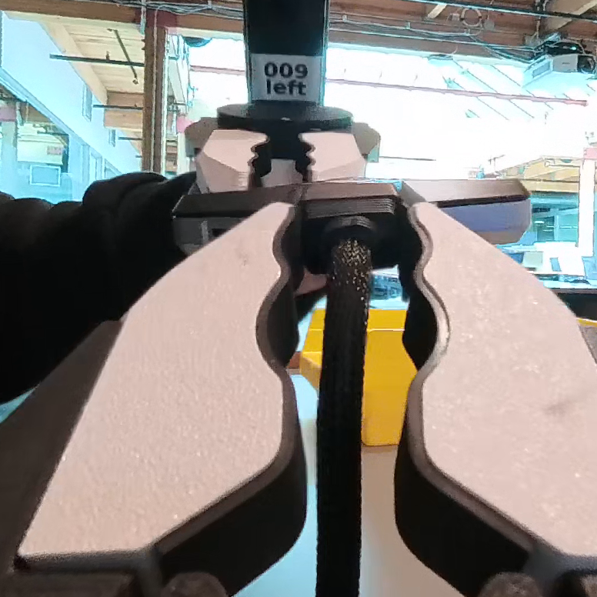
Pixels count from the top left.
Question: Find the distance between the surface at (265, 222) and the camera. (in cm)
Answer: The estimated depth of the surface at (265, 222) from the camera is 12.5 cm.

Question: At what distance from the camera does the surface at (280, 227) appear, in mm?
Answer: Along the camera's viewing axis, the surface at (280, 227) is 122 mm out.

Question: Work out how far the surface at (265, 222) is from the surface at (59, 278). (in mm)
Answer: The surface at (265, 222) and the surface at (59, 278) are 340 mm apart.

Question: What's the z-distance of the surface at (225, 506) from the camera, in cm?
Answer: The camera sees the surface at (225, 506) at a depth of 7.0 cm.

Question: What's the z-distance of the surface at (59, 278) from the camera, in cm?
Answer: Along the camera's viewing axis, the surface at (59, 278) is 43.0 cm out.

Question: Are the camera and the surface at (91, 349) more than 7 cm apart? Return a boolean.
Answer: True

